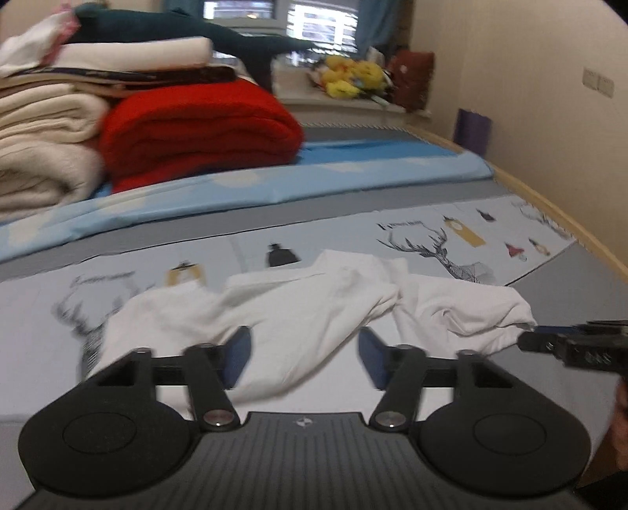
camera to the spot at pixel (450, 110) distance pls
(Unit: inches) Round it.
55
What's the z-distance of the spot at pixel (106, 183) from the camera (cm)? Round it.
68
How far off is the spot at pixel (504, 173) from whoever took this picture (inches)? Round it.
40
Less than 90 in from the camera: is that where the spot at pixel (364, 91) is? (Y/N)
Y
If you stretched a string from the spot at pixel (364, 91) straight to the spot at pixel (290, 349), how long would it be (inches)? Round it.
59
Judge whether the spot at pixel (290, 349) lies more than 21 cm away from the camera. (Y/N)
Y
